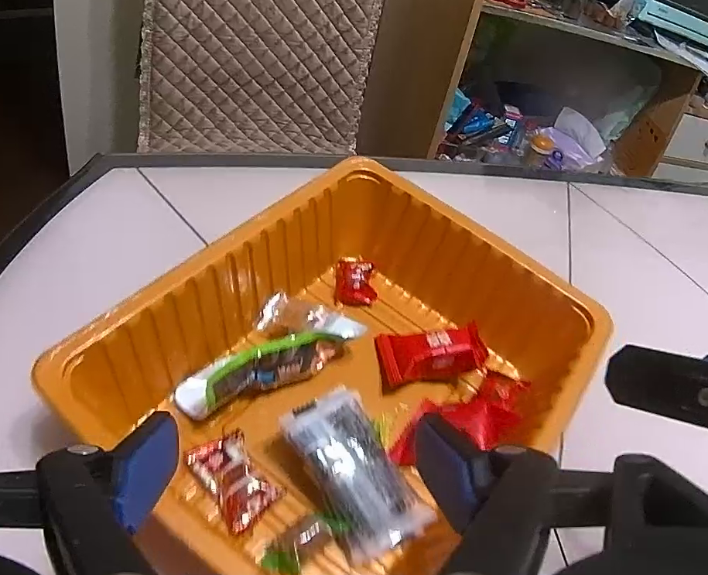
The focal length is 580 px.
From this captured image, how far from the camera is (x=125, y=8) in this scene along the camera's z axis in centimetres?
108.5

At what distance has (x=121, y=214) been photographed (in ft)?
1.381

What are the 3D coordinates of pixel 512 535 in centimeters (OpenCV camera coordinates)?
(2.3, 3.4, 7.3)

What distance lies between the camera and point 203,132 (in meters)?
1.078

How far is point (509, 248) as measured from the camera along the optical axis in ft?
1.234

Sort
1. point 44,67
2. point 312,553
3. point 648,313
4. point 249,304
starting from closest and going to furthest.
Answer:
point 312,553 < point 249,304 < point 648,313 < point 44,67

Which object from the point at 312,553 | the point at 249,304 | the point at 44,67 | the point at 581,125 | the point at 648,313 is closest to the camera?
the point at 312,553

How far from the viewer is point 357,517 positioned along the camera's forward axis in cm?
27.3

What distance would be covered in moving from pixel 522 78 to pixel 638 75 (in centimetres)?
31.6

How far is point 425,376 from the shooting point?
0.360 m

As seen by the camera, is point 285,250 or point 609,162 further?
point 609,162

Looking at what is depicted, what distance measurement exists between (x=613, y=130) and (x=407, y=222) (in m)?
1.073

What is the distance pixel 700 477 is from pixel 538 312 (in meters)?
0.187

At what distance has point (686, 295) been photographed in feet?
1.661

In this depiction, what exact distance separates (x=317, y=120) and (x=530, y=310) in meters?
0.841

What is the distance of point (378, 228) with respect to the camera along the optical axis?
0.415m

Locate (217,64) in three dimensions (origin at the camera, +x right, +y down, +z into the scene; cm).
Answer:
(-24.6, -41.1, 98.9)

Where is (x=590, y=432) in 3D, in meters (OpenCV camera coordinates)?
(0.166, 0.100, 0.370)

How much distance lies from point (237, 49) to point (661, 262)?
0.801m

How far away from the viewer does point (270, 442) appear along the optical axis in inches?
12.44

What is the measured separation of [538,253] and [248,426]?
30.4cm

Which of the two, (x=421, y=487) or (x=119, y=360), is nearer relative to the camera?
(x=119, y=360)

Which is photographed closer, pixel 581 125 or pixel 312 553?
pixel 312 553
